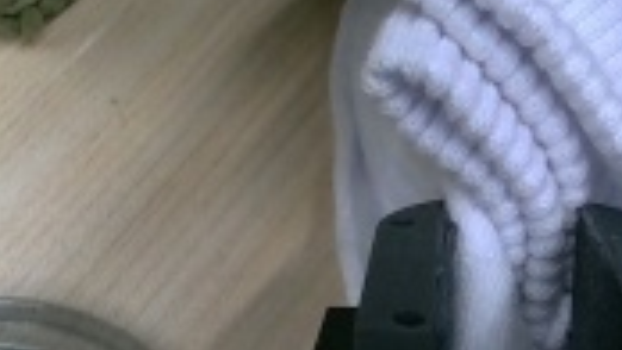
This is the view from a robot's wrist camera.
Along the camera's optical axis, how much farther is the surface at (266, 212) than the surface at (505, 155)? Tell me briefly.
Answer:
Looks like 4.0 cm.
Which one's further back, the surface at (55, 241) or the surface at (580, 301)? Tell me briefly.
Answer:
The surface at (55, 241) is farther.
How far does the surface at (151, 58) lie from the point of view of this shot? Tell me briefly.
Answer:
It's about 12.9 cm away.
